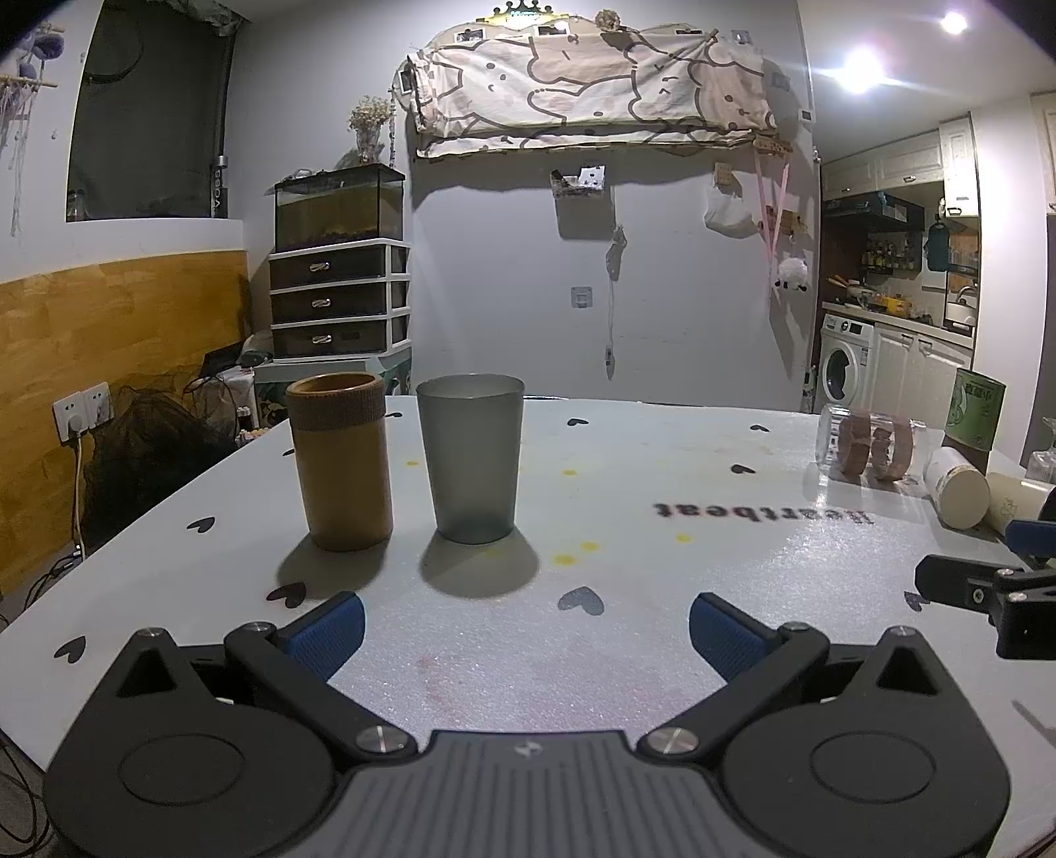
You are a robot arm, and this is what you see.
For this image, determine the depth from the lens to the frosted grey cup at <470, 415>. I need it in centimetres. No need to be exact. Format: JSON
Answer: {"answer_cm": 32}
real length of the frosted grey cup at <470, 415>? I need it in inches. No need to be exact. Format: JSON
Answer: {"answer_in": 5}
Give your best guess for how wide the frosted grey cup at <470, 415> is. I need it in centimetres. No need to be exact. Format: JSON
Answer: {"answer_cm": 6}
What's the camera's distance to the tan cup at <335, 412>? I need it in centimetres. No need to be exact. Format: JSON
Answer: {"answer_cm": 30}
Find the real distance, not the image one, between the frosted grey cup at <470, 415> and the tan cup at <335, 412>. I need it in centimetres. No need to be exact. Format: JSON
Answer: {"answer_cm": 9}
